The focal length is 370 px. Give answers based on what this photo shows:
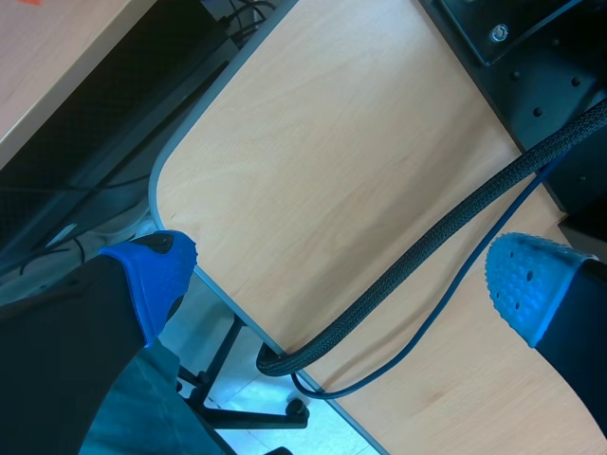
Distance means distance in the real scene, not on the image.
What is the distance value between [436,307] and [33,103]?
33.8 cm

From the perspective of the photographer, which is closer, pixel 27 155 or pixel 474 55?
pixel 474 55

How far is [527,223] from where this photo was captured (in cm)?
28.2

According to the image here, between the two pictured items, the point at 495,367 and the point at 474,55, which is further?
the point at 495,367

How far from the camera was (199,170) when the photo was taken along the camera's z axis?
26.6 cm

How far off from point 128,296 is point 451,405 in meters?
0.326

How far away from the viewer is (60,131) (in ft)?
1.243

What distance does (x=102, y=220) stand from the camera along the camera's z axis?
760 millimetres

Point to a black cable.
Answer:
[446,228]

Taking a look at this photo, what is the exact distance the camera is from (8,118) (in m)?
0.266

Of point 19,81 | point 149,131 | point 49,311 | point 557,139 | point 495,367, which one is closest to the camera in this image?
point 49,311

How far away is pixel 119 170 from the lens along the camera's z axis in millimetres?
501

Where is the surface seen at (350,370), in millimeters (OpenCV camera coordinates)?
(37, 115, 315)

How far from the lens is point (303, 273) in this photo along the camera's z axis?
291 millimetres

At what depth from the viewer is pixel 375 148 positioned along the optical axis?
26.4 centimetres

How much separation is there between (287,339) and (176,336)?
89.6 centimetres

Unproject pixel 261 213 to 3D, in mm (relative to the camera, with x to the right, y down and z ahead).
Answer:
(-34, -16, 276)

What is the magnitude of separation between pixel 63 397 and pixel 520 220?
0.981ft
